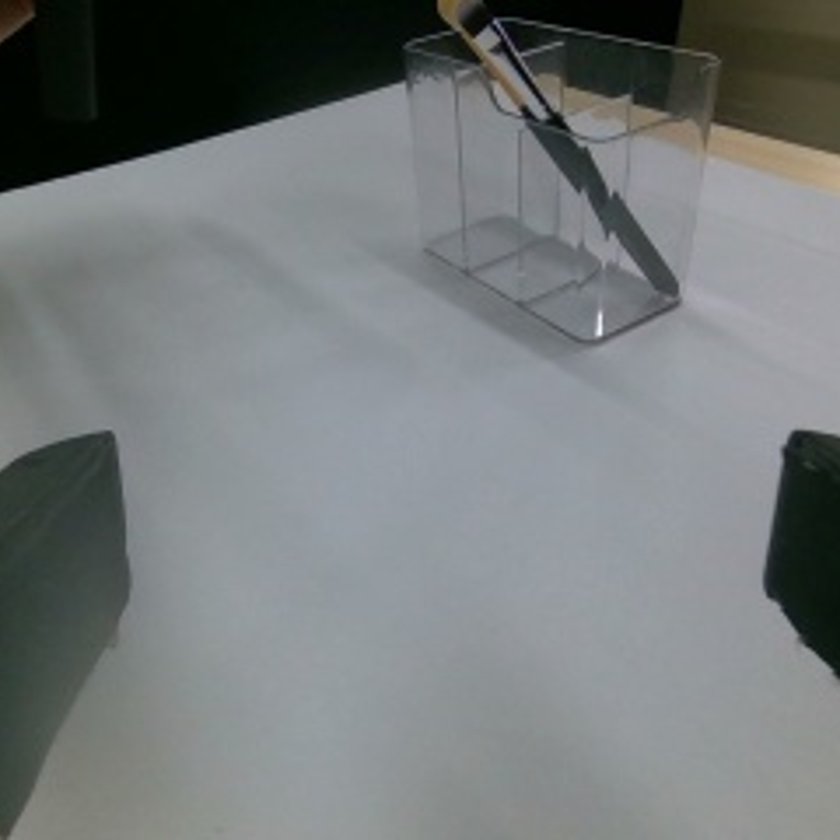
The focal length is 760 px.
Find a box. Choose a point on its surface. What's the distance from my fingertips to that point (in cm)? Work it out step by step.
Where the fingertips would meet: at (440, 476), depth ≈ 11.2 cm
Box: at (558, 173), depth ≈ 28.2 cm
Forward = object depth - fingertip depth = 28.2 - 11.2 = 17.0 cm
Right of the fingertips ≈ 5.8 cm
Down from the fingertips ≈ -10.0 cm
Distance = √(forward² + right² + down²) = √(17.0² + 5.8² + (-10.0)²) = 20.6 cm
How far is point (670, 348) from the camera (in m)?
0.305
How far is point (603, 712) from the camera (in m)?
0.187
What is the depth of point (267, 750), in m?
0.189
